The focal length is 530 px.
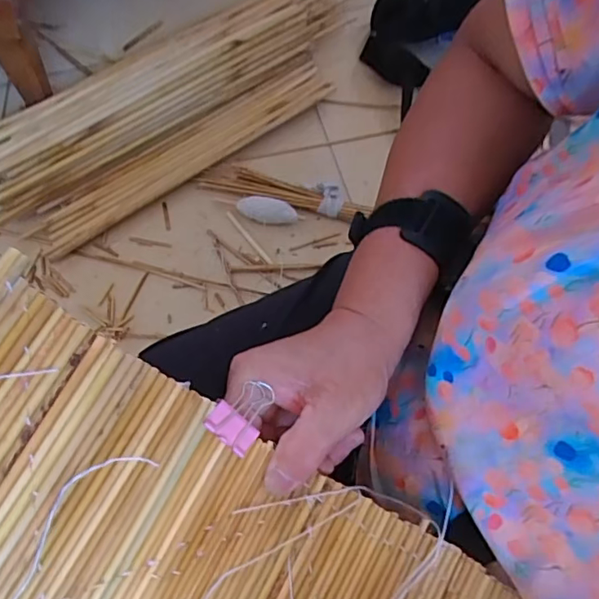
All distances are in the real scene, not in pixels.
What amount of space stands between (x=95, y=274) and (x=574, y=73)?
63.4cm

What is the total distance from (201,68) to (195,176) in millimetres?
151

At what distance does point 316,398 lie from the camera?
10.34 inches

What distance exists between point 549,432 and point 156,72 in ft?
2.314

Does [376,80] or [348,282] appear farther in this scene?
[376,80]

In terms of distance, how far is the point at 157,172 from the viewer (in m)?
0.785

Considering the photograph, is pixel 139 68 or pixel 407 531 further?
pixel 139 68

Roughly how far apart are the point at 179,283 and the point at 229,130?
0.254m

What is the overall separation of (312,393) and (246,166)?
0.632m

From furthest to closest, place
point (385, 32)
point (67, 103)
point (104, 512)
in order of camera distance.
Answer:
point (385, 32) > point (67, 103) > point (104, 512)

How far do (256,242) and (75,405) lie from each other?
591 millimetres

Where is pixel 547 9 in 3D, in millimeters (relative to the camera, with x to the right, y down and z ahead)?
(100, -120, 255)

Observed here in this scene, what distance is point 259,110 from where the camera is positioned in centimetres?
85.8

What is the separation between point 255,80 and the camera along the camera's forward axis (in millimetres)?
846

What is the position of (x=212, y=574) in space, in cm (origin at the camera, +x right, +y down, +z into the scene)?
(-4.1, 12.9, 23.6)

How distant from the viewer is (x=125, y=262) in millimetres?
756

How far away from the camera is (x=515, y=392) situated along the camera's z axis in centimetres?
27.0

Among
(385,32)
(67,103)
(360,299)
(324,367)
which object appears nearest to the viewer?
(324,367)

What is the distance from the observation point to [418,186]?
0.333 metres

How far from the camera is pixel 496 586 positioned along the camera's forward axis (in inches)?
11.27

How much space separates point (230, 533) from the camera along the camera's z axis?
0.798ft

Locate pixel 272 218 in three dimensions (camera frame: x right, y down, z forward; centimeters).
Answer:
(-4.7, -11.9, 81.0)

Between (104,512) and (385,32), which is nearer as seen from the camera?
(104,512)
